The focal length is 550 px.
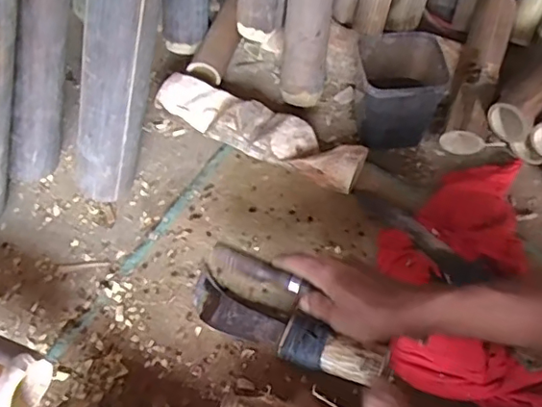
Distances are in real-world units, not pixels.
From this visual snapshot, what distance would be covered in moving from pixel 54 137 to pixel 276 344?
0.384 metres

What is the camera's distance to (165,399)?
1.934ft

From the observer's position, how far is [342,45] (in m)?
0.861

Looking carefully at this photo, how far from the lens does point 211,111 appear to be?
0.777m

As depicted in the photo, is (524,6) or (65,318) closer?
(65,318)

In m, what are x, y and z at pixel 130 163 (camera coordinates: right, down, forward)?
(-0.176, -0.050, 0.693)

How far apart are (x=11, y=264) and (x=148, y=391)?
9.50 inches

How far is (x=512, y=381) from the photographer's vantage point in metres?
0.568

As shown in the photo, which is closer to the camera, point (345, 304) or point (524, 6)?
point (345, 304)

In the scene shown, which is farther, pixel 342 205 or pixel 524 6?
pixel 524 6

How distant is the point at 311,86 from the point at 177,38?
0.226 meters

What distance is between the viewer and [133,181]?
72.9cm

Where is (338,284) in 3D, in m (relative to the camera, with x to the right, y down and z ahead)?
(0.063, 0.075, 0.518)

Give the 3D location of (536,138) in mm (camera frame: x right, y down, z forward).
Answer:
(339, -83, 707)

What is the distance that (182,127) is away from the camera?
785 millimetres

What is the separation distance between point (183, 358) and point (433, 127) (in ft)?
1.588

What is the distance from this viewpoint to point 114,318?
640 mm

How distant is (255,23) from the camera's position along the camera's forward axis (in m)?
0.807

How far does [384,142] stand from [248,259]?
0.284 m

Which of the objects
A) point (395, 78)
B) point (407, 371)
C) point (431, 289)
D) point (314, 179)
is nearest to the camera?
point (431, 289)

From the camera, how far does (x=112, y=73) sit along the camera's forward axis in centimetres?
59.0

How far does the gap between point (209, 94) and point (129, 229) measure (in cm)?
22.0

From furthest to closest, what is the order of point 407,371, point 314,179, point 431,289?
point 314,179 → point 407,371 → point 431,289
